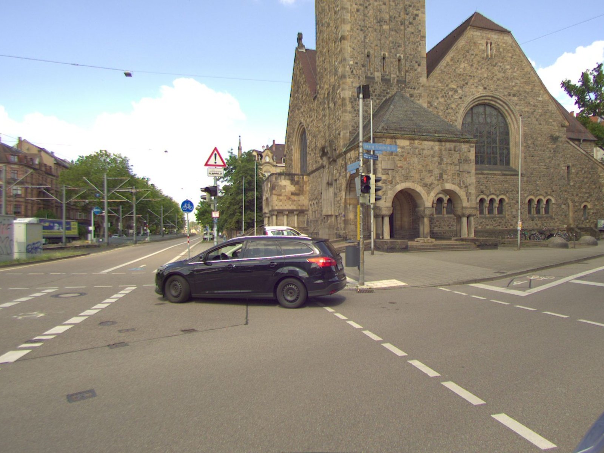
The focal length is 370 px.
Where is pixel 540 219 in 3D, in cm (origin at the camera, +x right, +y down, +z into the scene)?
(2169, -63, 3316)

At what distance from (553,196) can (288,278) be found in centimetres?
3478

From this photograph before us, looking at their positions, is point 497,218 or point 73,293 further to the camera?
point 497,218

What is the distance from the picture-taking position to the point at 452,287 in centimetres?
1017

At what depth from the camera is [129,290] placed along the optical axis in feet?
33.4

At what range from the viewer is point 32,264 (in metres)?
17.9

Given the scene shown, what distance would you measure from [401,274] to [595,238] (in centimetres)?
2419

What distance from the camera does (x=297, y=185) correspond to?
121 ft

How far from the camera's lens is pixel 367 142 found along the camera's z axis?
36.9 feet

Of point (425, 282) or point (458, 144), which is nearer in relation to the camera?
point (425, 282)

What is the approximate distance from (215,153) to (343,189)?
14.6m

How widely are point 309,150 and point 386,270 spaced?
24.5 m

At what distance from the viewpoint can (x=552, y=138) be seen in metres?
33.5

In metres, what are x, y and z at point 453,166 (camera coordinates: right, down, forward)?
(9.49, -3.60, 22.94)

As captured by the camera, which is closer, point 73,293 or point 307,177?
point 73,293

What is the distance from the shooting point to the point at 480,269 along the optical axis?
42.2 feet

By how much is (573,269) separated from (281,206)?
26.3 m

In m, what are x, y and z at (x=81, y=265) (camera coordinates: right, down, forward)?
(-10.01, 1.73, 17.58)

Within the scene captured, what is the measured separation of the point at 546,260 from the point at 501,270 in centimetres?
496

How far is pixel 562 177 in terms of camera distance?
111 ft

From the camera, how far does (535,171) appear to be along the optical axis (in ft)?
108

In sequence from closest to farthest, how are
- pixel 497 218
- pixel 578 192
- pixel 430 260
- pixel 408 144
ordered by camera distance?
pixel 430 260, pixel 408 144, pixel 497 218, pixel 578 192

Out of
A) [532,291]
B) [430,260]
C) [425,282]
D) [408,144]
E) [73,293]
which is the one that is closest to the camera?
[532,291]
